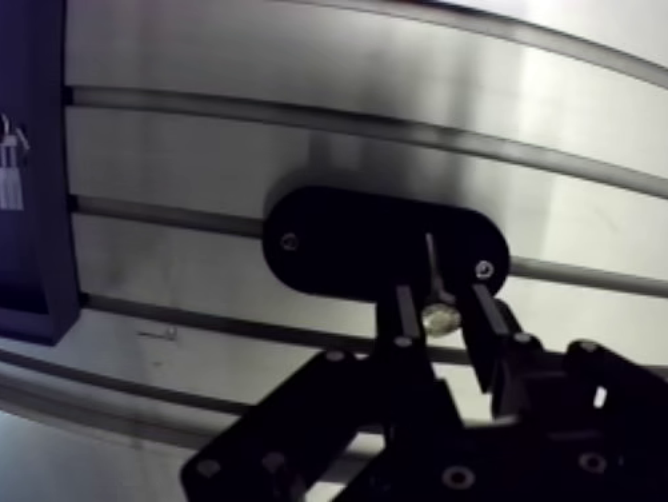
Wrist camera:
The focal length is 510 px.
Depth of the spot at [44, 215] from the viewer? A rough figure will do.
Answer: ~8 in
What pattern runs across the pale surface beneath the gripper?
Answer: Long, roughly parallel dark grooves run across it.
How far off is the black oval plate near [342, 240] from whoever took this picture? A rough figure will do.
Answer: ~8 in
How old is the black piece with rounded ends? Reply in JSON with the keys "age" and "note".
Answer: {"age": null, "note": "The photo can't show how old it is."}
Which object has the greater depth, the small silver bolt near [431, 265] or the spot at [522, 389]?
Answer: the small silver bolt near [431, 265]
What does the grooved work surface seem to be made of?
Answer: Metal, possibly aluminium
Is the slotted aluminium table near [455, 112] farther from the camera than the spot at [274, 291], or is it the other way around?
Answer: the spot at [274, 291]
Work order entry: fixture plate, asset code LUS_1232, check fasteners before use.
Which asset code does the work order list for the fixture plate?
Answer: LUS_1232
